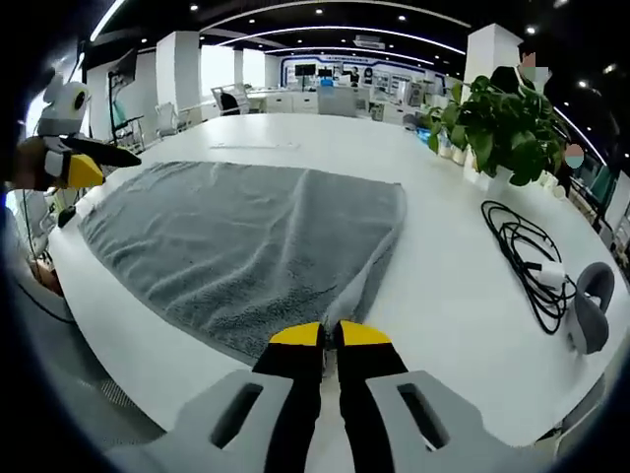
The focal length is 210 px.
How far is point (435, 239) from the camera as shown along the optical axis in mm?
260

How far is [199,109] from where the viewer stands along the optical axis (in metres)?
3.124

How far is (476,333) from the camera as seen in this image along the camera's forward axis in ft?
0.499

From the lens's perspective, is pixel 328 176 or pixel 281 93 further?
pixel 281 93

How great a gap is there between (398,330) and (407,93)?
3646mm

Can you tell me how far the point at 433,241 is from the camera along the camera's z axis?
0.258 meters

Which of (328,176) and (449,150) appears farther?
(449,150)

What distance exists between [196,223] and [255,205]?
0.310 feet

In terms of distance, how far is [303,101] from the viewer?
7.909ft

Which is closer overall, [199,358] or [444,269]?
[199,358]

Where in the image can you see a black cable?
(527, 260)

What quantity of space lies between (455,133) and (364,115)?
2237 mm

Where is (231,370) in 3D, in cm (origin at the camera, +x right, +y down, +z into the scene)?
(-7.5, 11.2, 12.6)

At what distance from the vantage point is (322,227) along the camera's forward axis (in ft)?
0.876

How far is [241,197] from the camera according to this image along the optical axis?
1.029 feet

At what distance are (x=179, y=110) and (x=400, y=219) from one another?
174.81 inches

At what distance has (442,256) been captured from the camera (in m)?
0.237

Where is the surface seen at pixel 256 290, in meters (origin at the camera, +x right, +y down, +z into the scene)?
(-0.067, 0.058, 0.188)

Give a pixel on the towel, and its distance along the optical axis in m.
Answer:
(236, 246), 0.230 m
